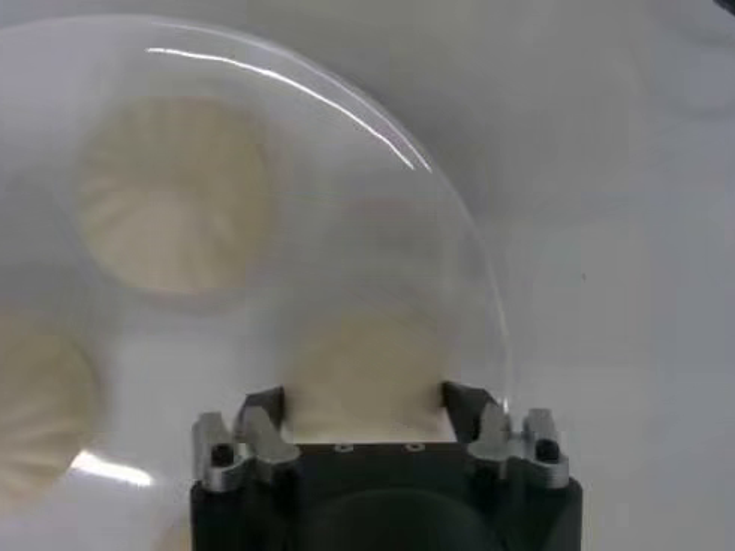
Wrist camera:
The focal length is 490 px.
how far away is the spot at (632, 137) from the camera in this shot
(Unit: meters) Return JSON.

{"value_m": 0.277}

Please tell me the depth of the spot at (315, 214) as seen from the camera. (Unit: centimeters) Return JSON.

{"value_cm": 25.2}

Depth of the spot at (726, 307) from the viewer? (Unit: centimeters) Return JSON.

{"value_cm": 29.4}

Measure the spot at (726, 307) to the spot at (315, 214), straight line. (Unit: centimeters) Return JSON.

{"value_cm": 24.4}

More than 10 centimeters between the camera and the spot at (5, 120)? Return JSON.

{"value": true}

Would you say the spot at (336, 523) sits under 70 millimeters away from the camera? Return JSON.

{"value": false}

